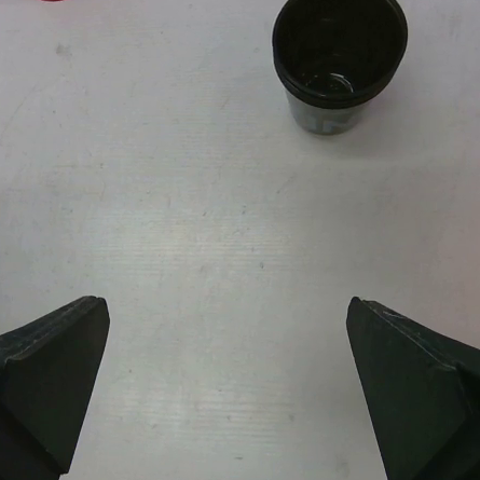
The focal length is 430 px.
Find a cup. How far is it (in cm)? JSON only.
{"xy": [341, 28], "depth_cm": 32.6}
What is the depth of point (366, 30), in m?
0.318
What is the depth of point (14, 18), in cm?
45.3
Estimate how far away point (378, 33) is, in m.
0.310
